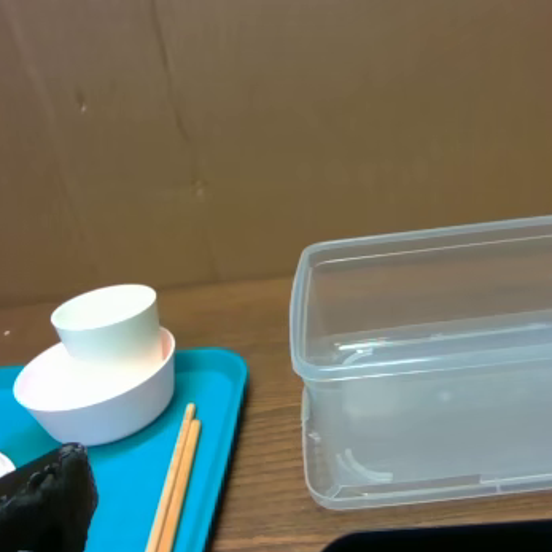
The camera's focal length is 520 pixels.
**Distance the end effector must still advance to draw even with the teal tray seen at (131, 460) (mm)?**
Roughly 210 mm.

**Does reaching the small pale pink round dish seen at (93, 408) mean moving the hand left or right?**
Pretty sure it's left.

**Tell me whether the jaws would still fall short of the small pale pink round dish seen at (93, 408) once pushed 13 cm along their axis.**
yes

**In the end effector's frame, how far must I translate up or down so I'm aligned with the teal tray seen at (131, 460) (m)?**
The gripper should go 0.198 m down.

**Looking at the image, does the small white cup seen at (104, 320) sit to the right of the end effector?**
no

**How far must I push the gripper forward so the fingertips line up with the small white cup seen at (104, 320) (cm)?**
28.0 cm in the pointing direction.

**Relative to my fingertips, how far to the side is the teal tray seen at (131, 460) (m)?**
0.150 m left or so.

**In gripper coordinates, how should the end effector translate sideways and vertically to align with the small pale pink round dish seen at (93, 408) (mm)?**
Shift 171 mm left and 155 mm down.

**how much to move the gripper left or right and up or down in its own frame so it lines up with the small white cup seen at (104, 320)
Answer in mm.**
Move 184 mm left and 121 mm down.

